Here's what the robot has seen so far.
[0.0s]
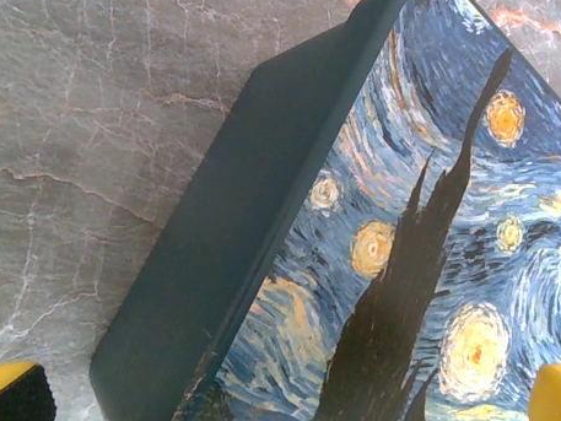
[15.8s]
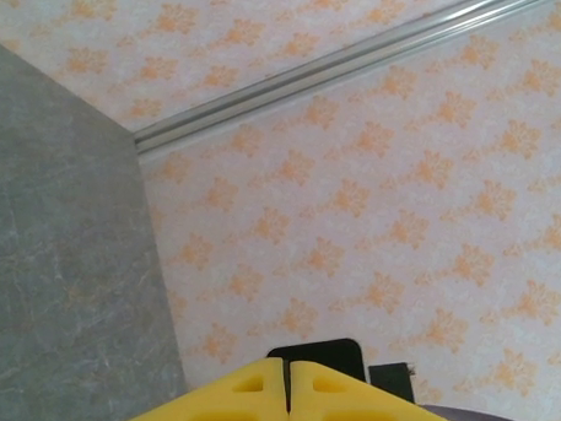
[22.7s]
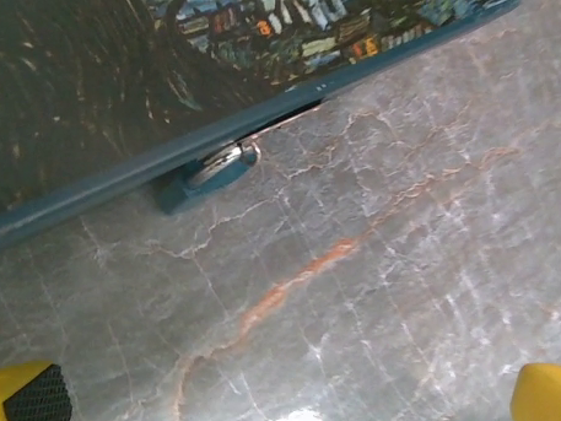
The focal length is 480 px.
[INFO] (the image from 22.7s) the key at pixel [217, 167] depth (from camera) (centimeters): 11.6
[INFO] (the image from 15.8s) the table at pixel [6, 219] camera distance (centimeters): 41.9
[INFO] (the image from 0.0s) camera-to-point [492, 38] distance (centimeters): 10.8
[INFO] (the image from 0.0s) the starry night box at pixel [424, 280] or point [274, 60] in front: starry night box at pixel [424, 280]
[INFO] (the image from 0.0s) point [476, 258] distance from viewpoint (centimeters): 11.0
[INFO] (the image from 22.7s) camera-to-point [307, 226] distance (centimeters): 17.2
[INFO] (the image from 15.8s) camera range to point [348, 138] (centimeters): 71.8
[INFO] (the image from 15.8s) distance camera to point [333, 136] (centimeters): 72.3
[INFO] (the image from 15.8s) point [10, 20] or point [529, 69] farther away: point [529, 69]
